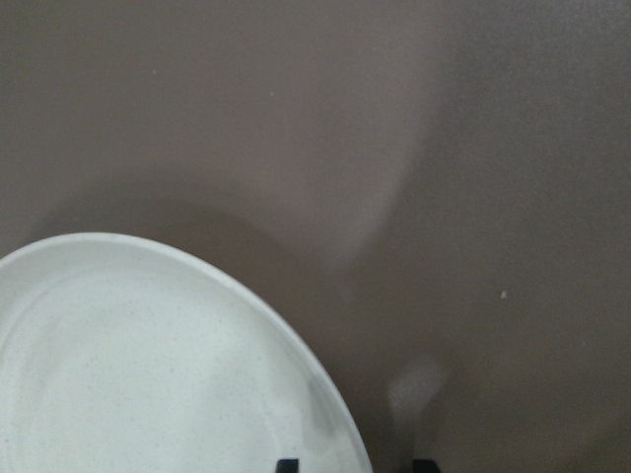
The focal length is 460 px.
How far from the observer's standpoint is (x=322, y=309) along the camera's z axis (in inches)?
6.64

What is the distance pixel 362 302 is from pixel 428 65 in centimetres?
8.4

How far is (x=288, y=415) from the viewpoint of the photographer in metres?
0.167

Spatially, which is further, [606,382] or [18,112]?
[18,112]

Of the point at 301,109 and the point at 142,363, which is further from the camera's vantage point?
the point at 142,363

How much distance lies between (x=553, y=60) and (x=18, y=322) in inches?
8.97

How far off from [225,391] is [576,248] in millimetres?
133

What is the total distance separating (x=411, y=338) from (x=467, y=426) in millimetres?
36

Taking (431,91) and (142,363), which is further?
(142,363)

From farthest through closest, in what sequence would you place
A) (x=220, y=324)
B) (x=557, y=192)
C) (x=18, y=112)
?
(x=18, y=112), (x=220, y=324), (x=557, y=192)

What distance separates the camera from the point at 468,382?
6.19 inches

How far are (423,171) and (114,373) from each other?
147 mm

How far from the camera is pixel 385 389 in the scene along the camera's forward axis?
165mm

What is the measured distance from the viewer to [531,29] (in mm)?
141

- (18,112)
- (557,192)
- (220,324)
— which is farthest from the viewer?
(18,112)

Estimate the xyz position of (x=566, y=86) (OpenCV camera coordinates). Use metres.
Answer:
(0.077, -0.046, 0.140)

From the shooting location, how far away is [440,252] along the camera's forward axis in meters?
0.155

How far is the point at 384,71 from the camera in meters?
0.154

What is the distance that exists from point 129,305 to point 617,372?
175mm

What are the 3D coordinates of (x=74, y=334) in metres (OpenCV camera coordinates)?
(-0.102, 0.042, 0.192)

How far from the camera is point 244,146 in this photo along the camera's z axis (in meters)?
0.170

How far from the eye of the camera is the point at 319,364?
164mm

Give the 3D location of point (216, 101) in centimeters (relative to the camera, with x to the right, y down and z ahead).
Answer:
(-3.8, -5.0, 17.1)
